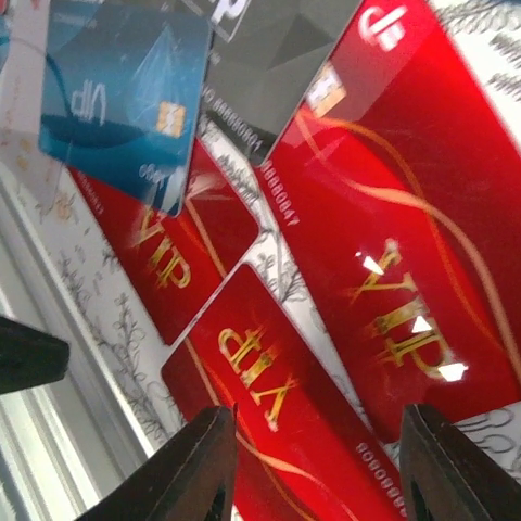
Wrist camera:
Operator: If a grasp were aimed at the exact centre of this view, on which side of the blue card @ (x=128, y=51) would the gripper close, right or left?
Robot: right
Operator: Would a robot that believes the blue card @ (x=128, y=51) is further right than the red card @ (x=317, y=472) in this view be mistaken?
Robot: yes
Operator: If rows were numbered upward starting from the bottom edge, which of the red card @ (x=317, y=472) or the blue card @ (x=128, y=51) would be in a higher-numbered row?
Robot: the blue card
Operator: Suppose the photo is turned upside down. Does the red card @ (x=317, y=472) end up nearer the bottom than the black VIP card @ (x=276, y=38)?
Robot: no
